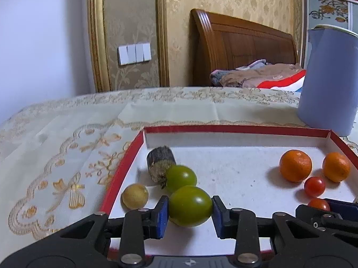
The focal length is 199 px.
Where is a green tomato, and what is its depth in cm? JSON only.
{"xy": [188, 206], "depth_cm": 13.4}
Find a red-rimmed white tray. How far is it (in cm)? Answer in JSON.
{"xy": [218, 128], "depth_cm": 28.9}
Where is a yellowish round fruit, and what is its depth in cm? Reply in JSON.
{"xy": [135, 195], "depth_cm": 18.9}
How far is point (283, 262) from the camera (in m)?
0.054
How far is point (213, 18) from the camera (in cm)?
107.3
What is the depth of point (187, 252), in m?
0.160
